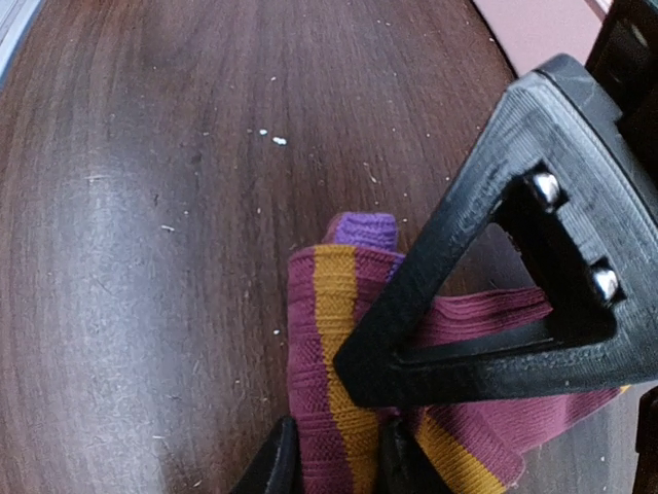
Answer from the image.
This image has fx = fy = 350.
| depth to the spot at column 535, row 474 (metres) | 0.113 |
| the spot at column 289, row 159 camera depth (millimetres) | 124 |
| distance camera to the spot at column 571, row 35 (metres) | 0.144 |
